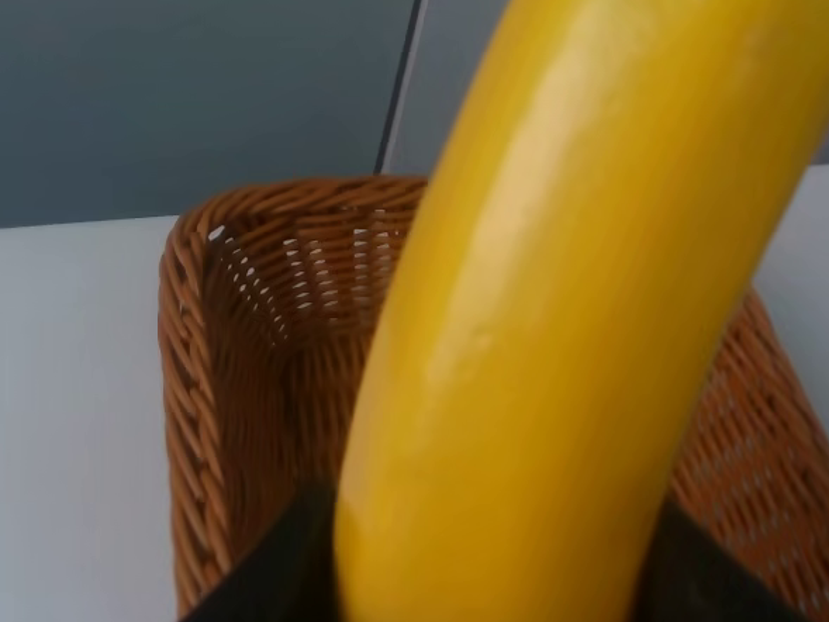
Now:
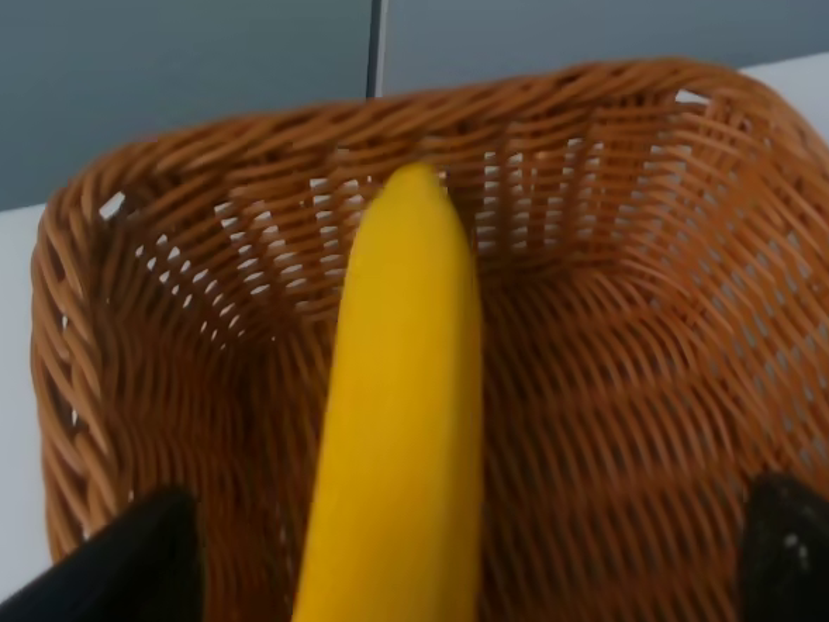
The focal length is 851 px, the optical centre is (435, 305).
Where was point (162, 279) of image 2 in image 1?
[241, 289]
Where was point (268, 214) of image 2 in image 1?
[319, 251]
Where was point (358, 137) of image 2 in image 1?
[395, 202]
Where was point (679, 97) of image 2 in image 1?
hidden
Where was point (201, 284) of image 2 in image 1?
[265, 297]
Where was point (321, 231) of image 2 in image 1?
[356, 267]
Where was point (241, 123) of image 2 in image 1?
[312, 183]
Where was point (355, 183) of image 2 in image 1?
[386, 235]
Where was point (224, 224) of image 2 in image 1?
[288, 254]
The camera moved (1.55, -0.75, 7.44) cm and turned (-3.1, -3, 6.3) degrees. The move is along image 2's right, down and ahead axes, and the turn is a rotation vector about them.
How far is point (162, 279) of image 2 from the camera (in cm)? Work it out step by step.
Same point in image 1: (241, 289)
Lens distortion: small
Without the rotation = (241, 289) rotated by (3.1, 3, -6.3) degrees = (284, 262)
Shift in x = 284 - 162 = 122 px
Pixels from centre = 284 - 435 = -151 px
Depth = (focal length · move right - pixels from centre · move ahead) / shift = (851 · 1.55 - (-151) · 7.44) / 122 = (1319.05 - (-1123.44)) / 122 = 2442.49 / 122 = 20.0 cm
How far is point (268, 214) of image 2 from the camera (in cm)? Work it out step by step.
Same point in image 1: (319, 251)
Lens distortion: small
Without the rotation = (319, 251) rotated by (3.1, 3, -6.3) degrees = (356, 216)
Shift in x = 356 - 268 = 88 px
Pixels from centre = 356 - 435 = -79 px
Depth = (focal length · move right - pixels from centre · move ahead) / shift = (851 · 1.55 - (-79) · 7.44) / 88 = (1319.05 - (-587.76)) / 88 = 1906.81 / 88 = 21.7 cm
